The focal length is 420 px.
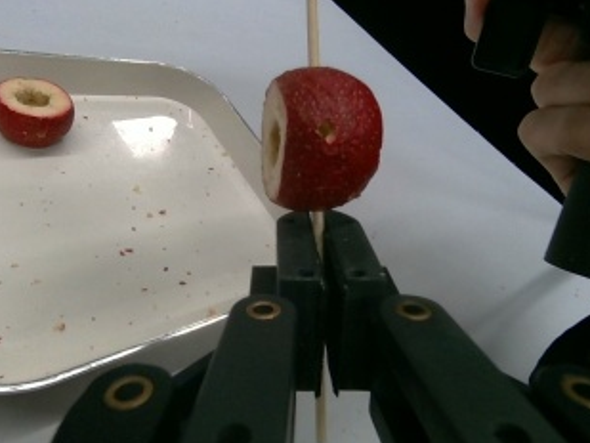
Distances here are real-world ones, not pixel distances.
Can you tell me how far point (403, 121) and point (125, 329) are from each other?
12.37 inches

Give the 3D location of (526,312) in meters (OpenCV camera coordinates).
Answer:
(0.138, 0.054, 0.256)

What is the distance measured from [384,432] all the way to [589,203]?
98 millimetres

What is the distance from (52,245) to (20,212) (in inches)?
0.72

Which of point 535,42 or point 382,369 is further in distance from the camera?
point 535,42

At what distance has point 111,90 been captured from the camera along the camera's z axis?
21.0 cm

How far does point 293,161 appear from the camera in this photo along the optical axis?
0.076 meters

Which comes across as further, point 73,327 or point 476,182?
point 476,182

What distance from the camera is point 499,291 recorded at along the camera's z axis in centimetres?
25.8

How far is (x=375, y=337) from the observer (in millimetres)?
70

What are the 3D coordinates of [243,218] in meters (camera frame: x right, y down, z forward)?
(-0.025, -0.001, 0.195)

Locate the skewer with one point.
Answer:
[312, 29]

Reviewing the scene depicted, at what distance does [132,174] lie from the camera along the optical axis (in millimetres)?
181

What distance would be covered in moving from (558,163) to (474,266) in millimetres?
141

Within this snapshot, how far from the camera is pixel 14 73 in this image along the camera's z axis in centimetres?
17.8

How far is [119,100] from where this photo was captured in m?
0.212

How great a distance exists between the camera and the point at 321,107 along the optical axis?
7.3cm

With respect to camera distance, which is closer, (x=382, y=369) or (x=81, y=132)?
(x=382, y=369)
